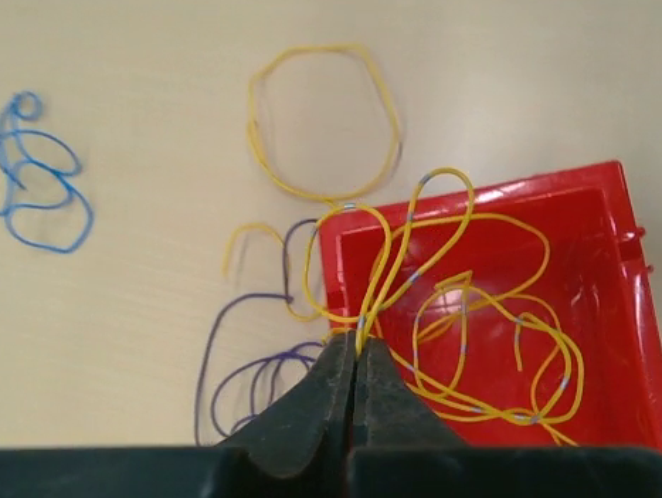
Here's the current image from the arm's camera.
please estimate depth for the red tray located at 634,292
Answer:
185 mm
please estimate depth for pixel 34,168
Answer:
378 mm
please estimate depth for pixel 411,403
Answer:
92 mm
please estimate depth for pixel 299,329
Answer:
301 mm
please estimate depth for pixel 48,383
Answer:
341 mm
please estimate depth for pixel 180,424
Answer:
310 mm
